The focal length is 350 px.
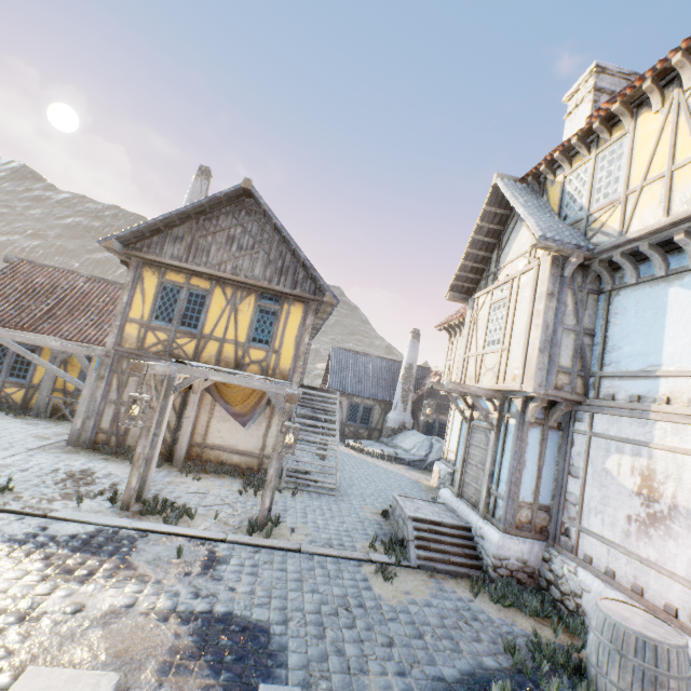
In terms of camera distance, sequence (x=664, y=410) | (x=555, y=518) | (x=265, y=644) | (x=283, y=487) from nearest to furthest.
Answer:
1. (x=265, y=644)
2. (x=664, y=410)
3. (x=555, y=518)
4. (x=283, y=487)

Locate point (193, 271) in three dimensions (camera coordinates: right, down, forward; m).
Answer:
(-4.83, -2.35, 10.99)

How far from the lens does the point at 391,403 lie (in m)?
23.3

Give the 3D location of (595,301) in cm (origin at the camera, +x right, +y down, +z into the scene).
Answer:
(534, -93, 738)

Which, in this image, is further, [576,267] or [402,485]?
[402,485]

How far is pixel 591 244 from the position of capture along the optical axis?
23.1 ft

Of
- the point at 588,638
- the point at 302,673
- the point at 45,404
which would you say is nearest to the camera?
the point at 302,673

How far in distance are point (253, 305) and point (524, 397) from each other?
8.25 m

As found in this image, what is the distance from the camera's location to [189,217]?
10.8 meters

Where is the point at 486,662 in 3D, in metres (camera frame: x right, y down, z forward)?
(1.95, 4.39, 4.79)

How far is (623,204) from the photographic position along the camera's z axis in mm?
6570

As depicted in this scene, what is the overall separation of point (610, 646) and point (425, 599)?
2.62 meters

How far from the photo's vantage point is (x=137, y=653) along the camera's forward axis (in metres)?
3.78

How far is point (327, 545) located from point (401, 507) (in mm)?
2131

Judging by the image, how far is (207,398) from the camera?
1084cm

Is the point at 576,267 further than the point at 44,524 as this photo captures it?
Yes

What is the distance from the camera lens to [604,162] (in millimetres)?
7332

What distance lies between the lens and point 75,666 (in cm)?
348

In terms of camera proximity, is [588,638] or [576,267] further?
[576,267]

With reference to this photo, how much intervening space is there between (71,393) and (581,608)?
16.2 meters

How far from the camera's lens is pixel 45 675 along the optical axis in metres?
2.92

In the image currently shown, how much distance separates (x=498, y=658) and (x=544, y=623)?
1.79 m

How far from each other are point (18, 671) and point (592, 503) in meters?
8.42
